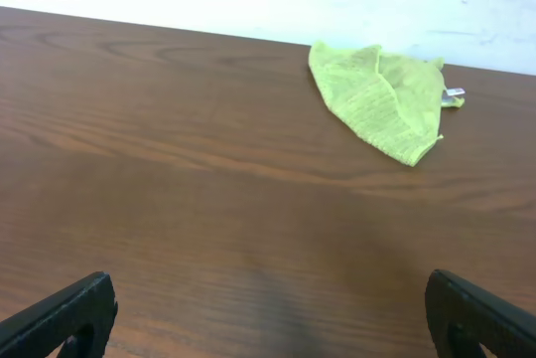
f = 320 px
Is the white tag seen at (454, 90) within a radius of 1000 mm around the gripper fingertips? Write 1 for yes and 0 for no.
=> 1
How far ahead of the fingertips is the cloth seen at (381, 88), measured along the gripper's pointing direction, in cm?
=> About 33.7 cm
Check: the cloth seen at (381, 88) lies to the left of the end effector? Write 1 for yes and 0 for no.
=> 0
